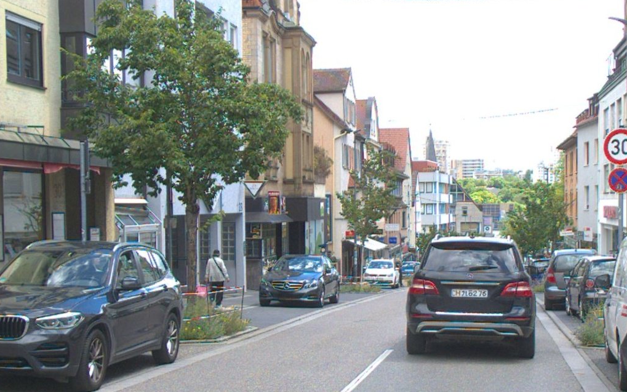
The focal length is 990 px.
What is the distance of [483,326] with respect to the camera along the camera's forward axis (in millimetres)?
13574

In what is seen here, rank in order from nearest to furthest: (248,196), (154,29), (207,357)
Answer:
(207,357) → (154,29) → (248,196)

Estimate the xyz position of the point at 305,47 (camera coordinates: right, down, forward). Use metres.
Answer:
(-0.35, -6.38, 45.38)

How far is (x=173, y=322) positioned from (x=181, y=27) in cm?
791

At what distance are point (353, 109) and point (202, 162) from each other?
4991 cm

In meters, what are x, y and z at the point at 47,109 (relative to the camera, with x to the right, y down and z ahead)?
(-5.62, -1.72, 21.48)

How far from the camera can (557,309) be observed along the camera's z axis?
1057 inches

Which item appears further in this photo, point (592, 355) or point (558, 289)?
point (558, 289)

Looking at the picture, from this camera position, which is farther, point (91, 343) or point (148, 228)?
point (148, 228)

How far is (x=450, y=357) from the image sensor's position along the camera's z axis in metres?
14.4

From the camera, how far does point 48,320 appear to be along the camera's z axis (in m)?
10.8

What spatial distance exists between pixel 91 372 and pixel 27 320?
0.91 m

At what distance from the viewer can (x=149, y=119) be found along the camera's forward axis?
56.5 feet

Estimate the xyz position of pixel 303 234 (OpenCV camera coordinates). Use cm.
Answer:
(-46, 178, 4752)

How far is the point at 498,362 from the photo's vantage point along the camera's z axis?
13.9m

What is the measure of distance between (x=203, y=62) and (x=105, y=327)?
24.6ft

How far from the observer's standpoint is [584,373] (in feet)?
42.1

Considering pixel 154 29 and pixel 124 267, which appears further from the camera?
pixel 154 29

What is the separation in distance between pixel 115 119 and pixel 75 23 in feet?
11.8

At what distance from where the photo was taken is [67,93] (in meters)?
22.3

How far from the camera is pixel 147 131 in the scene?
17.4 metres

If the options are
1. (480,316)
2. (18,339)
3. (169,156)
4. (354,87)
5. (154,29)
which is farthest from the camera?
(354,87)

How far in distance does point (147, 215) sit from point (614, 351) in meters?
16.4
